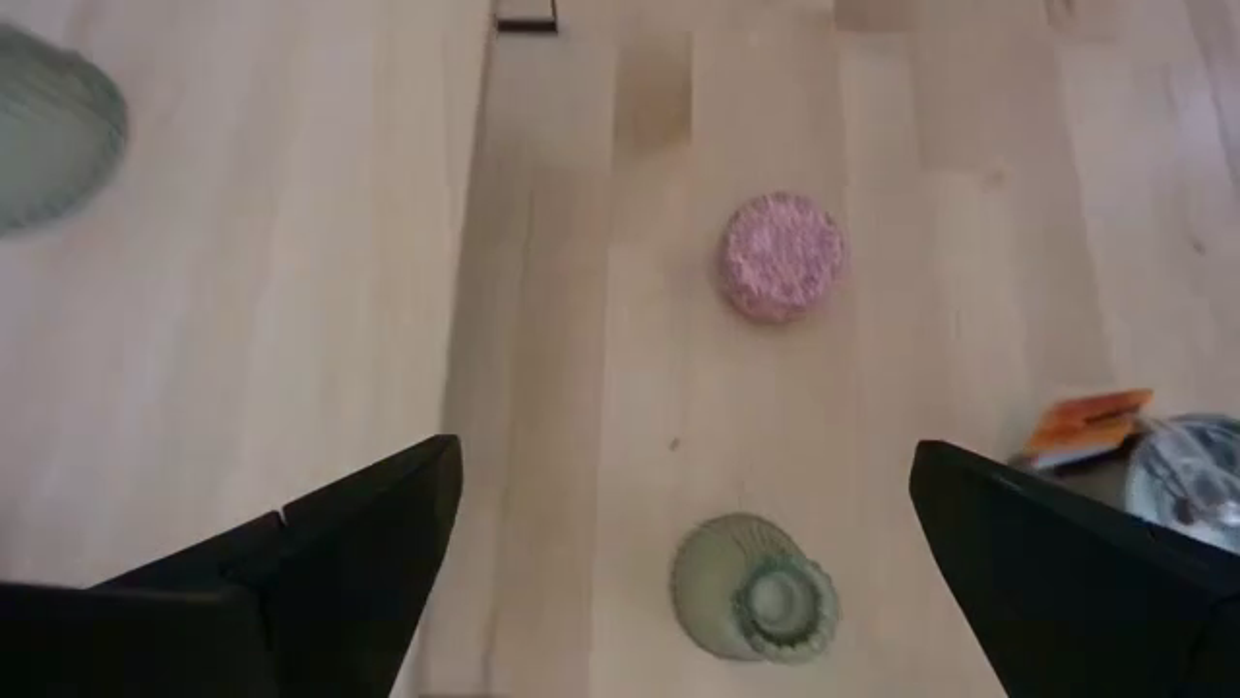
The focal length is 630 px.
**The round pink holder at x=787, y=256 or the olive-green holder at x=754, y=586: which one is farther away from the camera? Answer in a sentence.**
Between the round pink holder at x=787, y=256 and the olive-green holder at x=754, y=586, the one lying at greater depth is the round pink holder.

**How wide should I open the fingers to get around the round pink holder at x=787, y=256, in mm? Answer in a sentence.**
The round pink holder at x=787, y=256 has a width of 62 millimetres.

**Not the pixel distance, the real one: how far is the round pink holder at x=787, y=256 from the olive-green holder at x=754, y=586, in mm? Answer in a sentence.**
The direct distance between the round pink holder at x=787, y=256 and the olive-green holder at x=754, y=586 works out to 164 millimetres.

